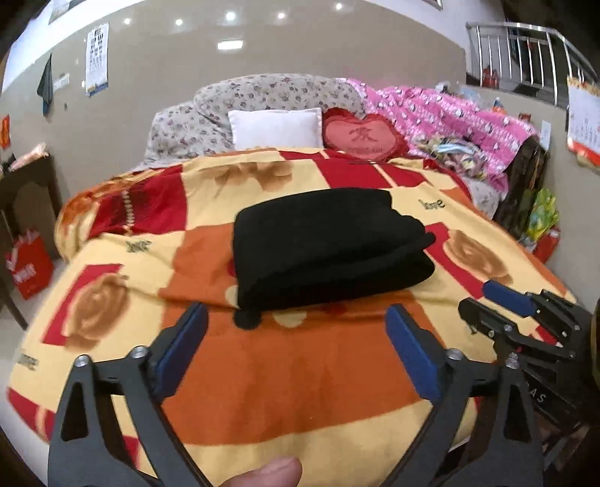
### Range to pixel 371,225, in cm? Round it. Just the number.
21

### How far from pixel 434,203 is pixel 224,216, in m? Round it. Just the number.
0.38

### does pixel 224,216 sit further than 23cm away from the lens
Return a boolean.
true

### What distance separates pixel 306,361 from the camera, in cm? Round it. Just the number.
16

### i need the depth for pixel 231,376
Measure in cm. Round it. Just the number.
14

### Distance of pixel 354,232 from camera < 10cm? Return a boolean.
false

